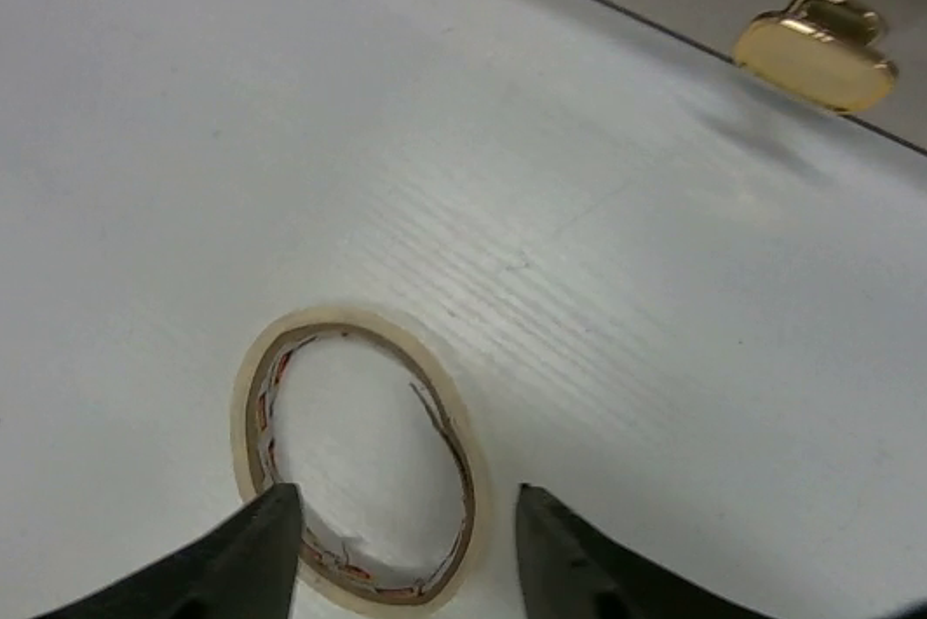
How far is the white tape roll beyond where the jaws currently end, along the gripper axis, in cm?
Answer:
Still 2.4 centimetres.
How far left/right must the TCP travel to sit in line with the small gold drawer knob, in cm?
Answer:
Looks like 10.4 centimetres right.
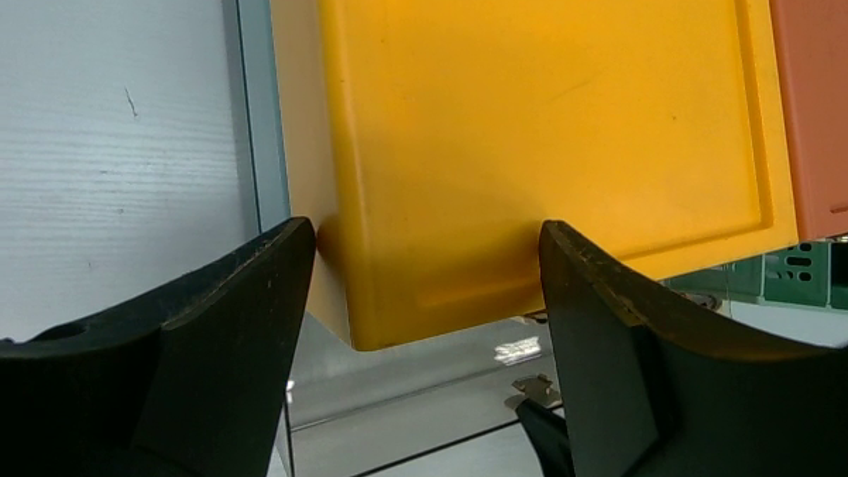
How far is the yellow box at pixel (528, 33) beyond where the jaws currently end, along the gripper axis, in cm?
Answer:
Still 4.1 centimetres.
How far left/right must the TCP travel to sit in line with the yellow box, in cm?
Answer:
Looks like 2.8 centimetres right.
